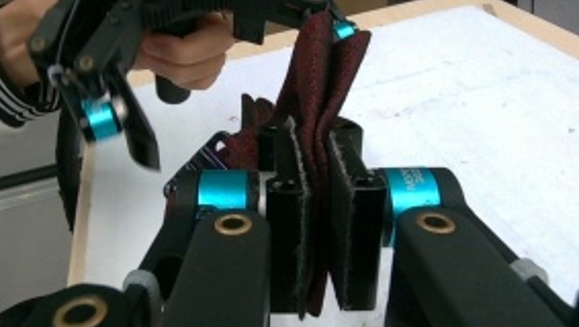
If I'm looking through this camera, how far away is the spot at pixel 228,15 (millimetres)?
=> Its depth is about 242 mm.
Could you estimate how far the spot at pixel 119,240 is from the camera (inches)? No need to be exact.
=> Roughly 14 in.
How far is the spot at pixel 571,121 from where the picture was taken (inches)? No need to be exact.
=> The depth is 16 in.
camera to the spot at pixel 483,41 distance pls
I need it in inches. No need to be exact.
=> Estimated at 21 in.
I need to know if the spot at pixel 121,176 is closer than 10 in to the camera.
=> no
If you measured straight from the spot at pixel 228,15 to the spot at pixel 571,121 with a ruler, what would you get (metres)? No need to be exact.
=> Approximately 0.33 m.
